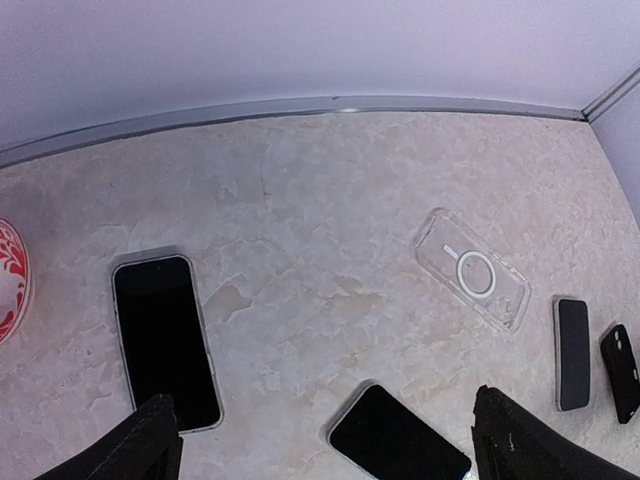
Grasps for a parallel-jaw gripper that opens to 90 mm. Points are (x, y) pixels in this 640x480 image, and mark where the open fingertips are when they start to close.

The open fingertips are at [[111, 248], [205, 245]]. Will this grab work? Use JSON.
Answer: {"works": false, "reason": "misses"}

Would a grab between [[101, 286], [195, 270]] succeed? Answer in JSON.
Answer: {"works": false, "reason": "off_balance"}

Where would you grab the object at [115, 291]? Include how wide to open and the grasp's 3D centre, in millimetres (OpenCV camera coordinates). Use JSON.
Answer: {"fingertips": [[114, 350], [214, 343]], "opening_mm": 90, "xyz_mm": [-133, 90, 268]}

